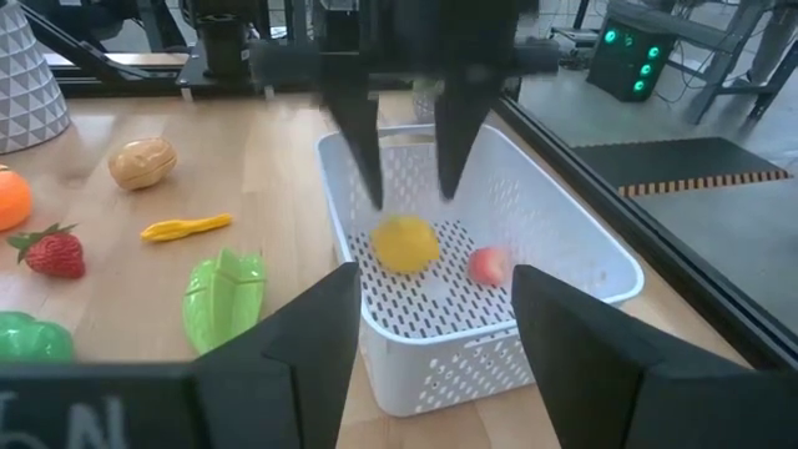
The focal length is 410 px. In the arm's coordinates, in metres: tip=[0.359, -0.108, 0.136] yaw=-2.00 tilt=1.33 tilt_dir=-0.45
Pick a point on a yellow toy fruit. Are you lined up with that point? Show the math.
Yellow toy fruit: pixel (404, 243)
Where the gripper would land if lowered vertically: below the picture
Offset right in the picture: about 0.002 m
Offset up in the picture: about 0.157 m
Picture right, in the arm's axes = (cos(yaw), sin(yaw)) = (cos(-2.00), sin(-2.00)) = (-0.416, -0.909)
Picture up, in the arm's axes = (-sin(yaw), cos(yaw)) = (0.909, -0.416)
Move = offset right * picture right + offset up * picture up = 0.002 * (-0.416, -0.909) + 0.157 * (0.909, -0.416) = (0.142, -0.067) m
Goal = tip + move = (0.359, -0.108) + (0.142, -0.067) = (0.501, -0.175) m
Distance to move = sqrt(0.142^2 + (-0.067)^2) = 0.157 m
Lined up (within 0.02 m)? 0.157 >= 0.02, so no
